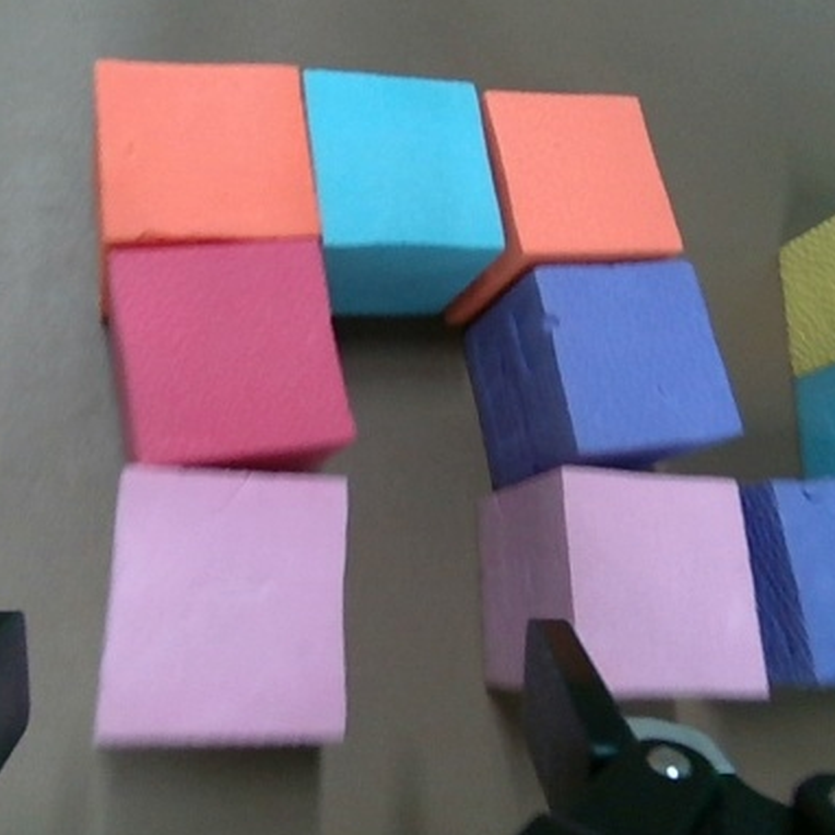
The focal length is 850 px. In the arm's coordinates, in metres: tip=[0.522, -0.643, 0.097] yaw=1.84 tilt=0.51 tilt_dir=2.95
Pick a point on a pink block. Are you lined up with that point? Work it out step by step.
Pink block: pixel (226, 606)
Spot straight below the gripper: (245, 663)
Offset right in the picture ~ -0.005 m
Offset up in the picture ~ 0.014 m
Picture right, in the arm's axes = (cos(yaw), sin(yaw)) = (cos(1.84), sin(1.84)) = (-0.266, 0.964)
Picture up, in the arm's axes = (-sin(yaw), cos(yaw)) = (-0.964, -0.266)
Move = offset right * picture right + offset up * picture up = -0.005 * (-0.266, 0.964) + 0.014 * (-0.964, -0.266) = (-0.012, -0.009) m
New position = tip + move = (0.522, -0.643) + (-0.012, -0.009) = (0.510, -0.652) m
Length of the move = sqrt((-0.012)**2 + (-0.009)**2) = 0.015 m
Lined up (within 0.02 m)? 0.015 < 0.02, so yes
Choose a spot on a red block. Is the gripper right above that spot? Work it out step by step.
Red block: pixel (230, 377)
Spot straight below the gripper: (245, 663)
Offset right in the picture ~ -0.006 m
Offset up in the picture ~ 0.072 m
Picture right, in the arm's axes = (cos(yaw), sin(yaw)) = (cos(1.84), sin(1.84)) = (-0.266, 0.964)
Picture up, in the arm's axes = (-sin(yaw), cos(yaw)) = (-0.964, -0.266)
Move = offset right * picture right + offset up * picture up = -0.006 * (-0.266, 0.964) + 0.072 * (-0.964, -0.266) = (-0.068, -0.025) m
New position = tip + move = (0.522, -0.643) + (-0.068, -0.025) = (0.454, -0.668) m
Length of the move = sqrt((-0.068)**2 + (-0.025)**2) = 0.072 m
Lined up (within 0.02 m)? 0.072 >= 0.02, so no
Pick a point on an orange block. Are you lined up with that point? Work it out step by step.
Orange block: pixel (580, 189)
Spot straight below the gripper: (245, 663)
Offset right in the picture ~ 0.106 m
Offset up in the picture ~ 0.143 m
Picture right, in the arm's axes = (cos(yaw), sin(yaw)) = (cos(1.84), sin(1.84)) = (-0.266, 0.964)
Picture up, in the arm's axes = (-sin(yaw), cos(yaw)) = (-0.964, -0.266)
Move = offset right * picture right + offset up * picture up = 0.106 * (-0.266, 0.964) + 0.143 * (-0.964, -0.266) = (-0.166, 0.064) m
New position = tip + move = (0.522, -0.643) + (-0.166, 0.064) = (0.356, -0.579) m
Length of the move = sqrt((-0.166)**2 + 0.064**2) = 0.178 m
Lined up (within 0.02 m)? 0.178 >= 0.02, so no
